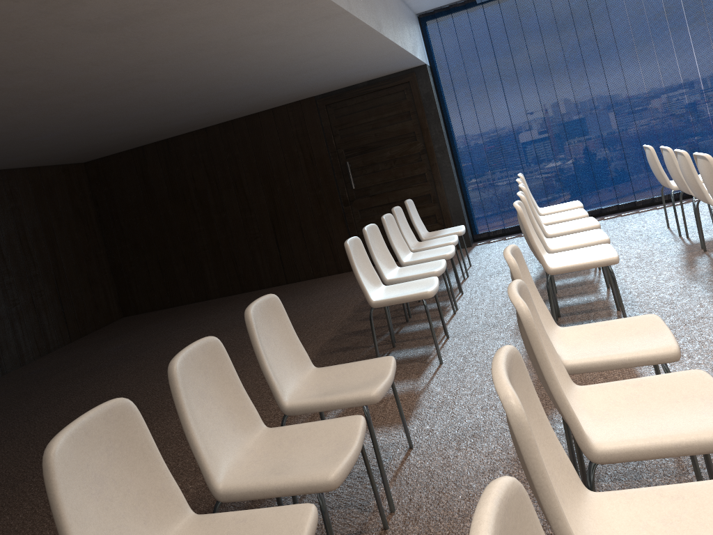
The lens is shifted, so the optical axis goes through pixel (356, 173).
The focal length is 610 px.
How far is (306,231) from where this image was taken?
8.53m

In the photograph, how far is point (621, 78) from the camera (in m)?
7.57

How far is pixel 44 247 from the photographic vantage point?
825cm

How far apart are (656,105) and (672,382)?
6.32 meters

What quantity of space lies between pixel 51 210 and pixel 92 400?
4151 millimetres

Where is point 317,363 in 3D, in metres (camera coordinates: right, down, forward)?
(-0.30, 1.45, 4.64)

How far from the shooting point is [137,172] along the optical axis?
30.0ft

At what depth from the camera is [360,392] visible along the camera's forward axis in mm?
2516

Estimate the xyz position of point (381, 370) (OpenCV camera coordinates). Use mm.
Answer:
(114, 890, 2748)

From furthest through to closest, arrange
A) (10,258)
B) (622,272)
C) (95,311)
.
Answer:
(95,311)
(10,258)
(622,272)

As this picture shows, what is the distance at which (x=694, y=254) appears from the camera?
5.04 metres

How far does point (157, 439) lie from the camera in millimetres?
3890

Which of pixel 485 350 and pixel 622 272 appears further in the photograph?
pixel 622 272

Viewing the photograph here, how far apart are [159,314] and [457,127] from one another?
5.01 metres

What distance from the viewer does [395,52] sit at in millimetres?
6499

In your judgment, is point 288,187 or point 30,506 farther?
point 288,187

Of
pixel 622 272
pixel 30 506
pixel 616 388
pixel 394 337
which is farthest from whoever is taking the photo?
pixel 622 272

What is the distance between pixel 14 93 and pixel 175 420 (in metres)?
2.53

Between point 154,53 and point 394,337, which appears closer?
point 154,53

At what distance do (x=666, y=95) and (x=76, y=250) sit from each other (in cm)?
819

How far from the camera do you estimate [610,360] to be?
7.36 ft

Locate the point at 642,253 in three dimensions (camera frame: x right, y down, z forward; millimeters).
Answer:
(2567, 724, 5480)

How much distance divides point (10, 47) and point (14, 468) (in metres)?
2.75
